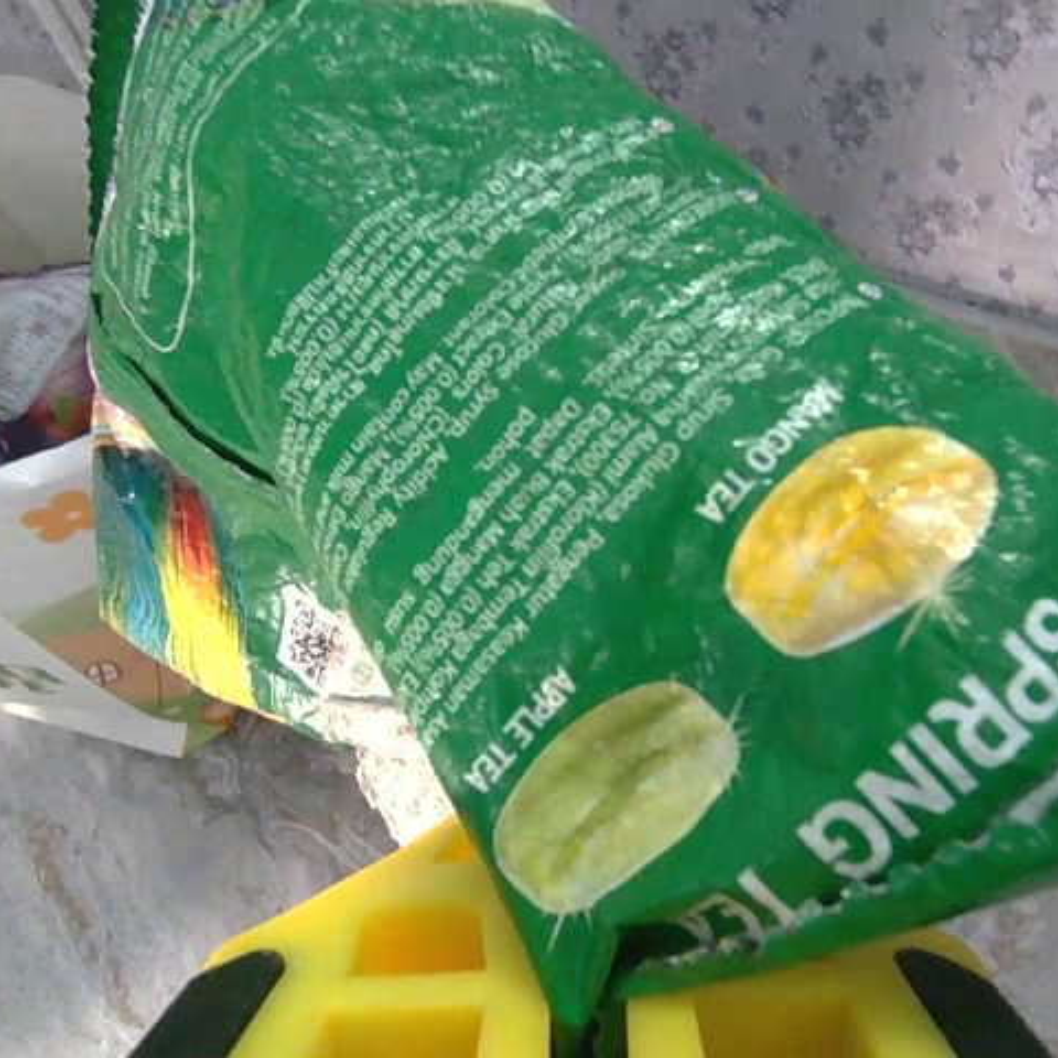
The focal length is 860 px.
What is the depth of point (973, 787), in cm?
5.2
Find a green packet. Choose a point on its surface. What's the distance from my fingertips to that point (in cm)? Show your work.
Where the fingertips would meet: at (587, 856), depth ≈ 9.3 cm
Green packet: at (534, 441), depth ≈ 6.6 cm
Forward = object depth - fingertip depth = 6.6 - 9.3 = -2.7 cm
Right of the fingertips ≈ -0.4 cm
Down from the fingertips ≈ -4.2 cm
Straight-line distance = sqrt(forward^2 + right^2 + down^2) = sqrt((-2.7)^2 + (-0.4)^2 + (-4.2)^2) = 5.0 cm
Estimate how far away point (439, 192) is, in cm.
7.5
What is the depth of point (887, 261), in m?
0.562
